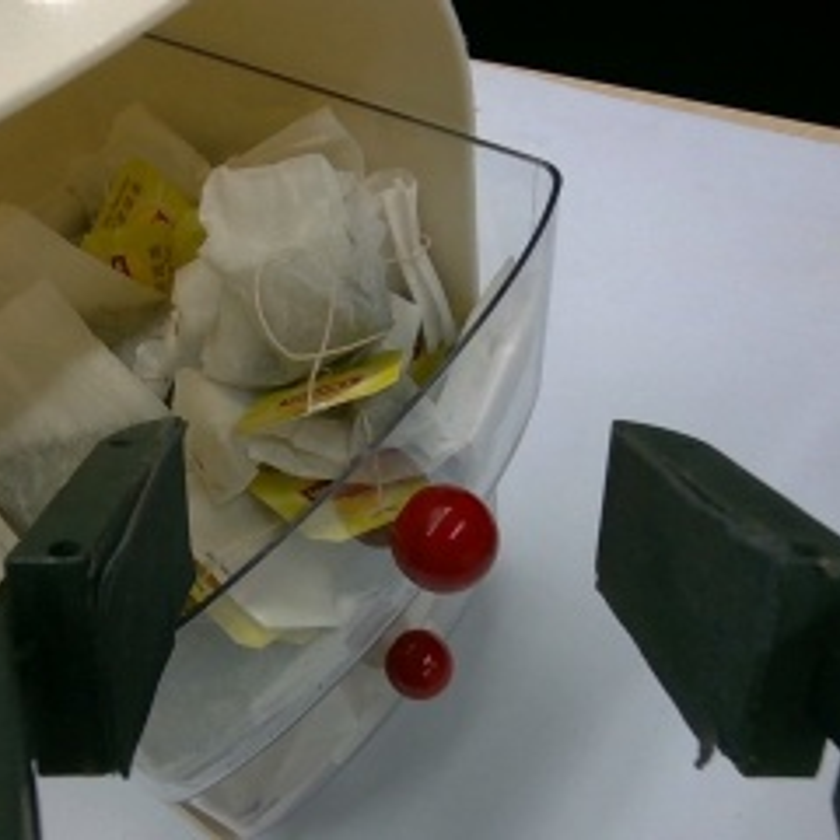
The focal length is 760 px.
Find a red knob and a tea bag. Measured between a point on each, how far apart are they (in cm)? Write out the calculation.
Red knob: at (421, 659), depth: about 18.7 cm
Tea bag: at (12, 253), depth: about 16.6 cm
Offset in the image plane: about 13.3 cm
Depth offset = 18.7 - 16.6 = 2.1 cm
Straight-line distance = sqrt(offset in the image plane^2 + depth offset^2) = sqrt(13.3^2 + 2.1^2) = 13.5 cm
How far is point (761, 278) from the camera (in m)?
0.32
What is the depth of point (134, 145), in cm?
19.2
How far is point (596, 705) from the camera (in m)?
0.23
